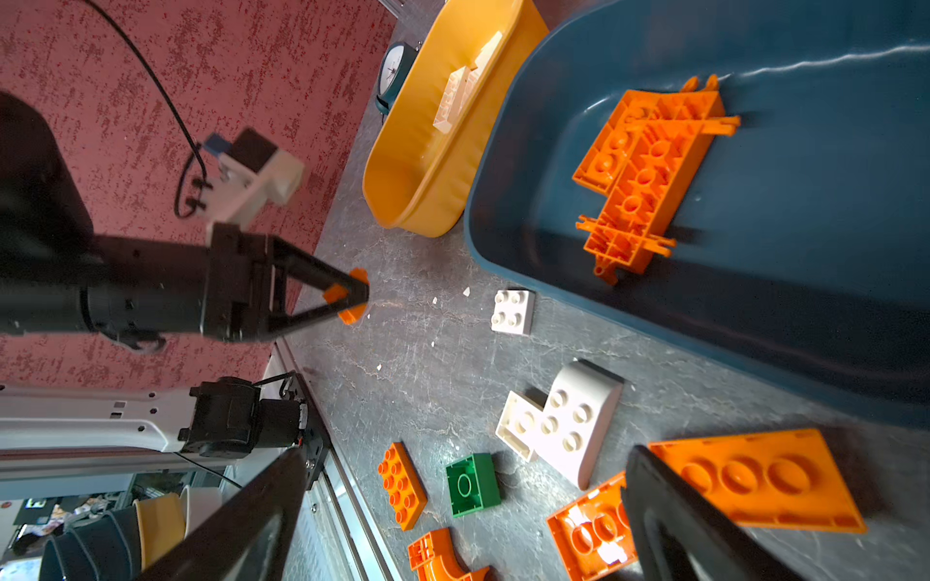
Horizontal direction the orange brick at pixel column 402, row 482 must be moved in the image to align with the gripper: right.
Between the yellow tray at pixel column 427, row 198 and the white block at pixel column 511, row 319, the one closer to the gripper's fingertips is the white block.
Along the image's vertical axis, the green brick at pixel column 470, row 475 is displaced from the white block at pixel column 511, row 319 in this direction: down.
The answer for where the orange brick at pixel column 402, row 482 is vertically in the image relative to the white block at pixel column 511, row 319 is down.
